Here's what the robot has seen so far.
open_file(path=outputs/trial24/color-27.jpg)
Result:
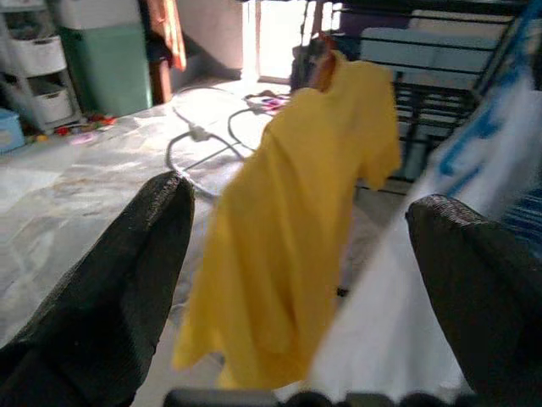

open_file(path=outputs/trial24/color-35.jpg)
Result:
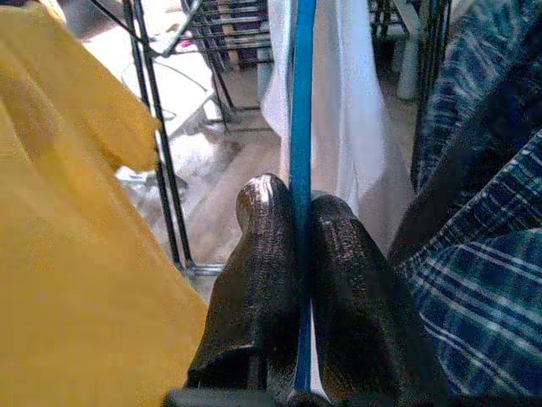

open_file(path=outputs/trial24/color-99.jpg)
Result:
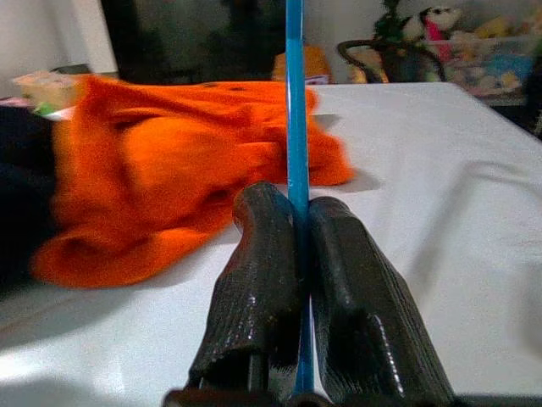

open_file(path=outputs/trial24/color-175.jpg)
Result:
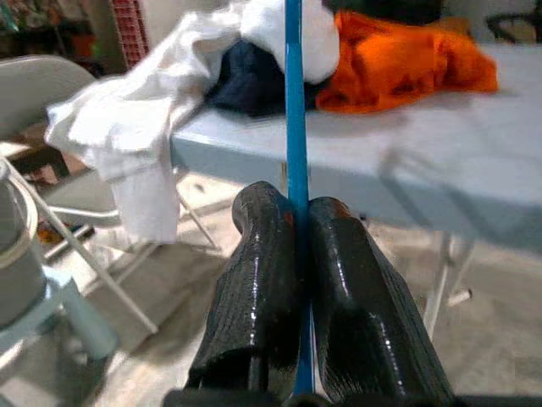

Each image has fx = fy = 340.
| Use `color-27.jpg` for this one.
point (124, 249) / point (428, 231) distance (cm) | 7.3 |
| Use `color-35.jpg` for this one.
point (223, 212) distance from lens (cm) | 100.9 |
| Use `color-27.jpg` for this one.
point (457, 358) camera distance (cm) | 8.1 |
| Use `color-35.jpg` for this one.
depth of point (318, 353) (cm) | 6.8 |
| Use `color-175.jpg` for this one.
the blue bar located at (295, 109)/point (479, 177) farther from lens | point (479, 177) |
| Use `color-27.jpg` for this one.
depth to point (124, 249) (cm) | 6.2 |
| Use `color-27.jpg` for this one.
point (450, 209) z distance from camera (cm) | 8.5 |
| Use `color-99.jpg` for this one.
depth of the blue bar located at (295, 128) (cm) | 10.3 |
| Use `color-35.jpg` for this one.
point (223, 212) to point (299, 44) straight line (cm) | 93.0 |
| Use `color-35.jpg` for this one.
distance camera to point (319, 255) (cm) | 7.1 |
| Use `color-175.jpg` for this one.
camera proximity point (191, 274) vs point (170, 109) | point (170, 109) |
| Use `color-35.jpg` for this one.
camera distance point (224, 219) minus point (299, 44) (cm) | 89.8 |
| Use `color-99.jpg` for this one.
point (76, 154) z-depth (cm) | 21.9 |
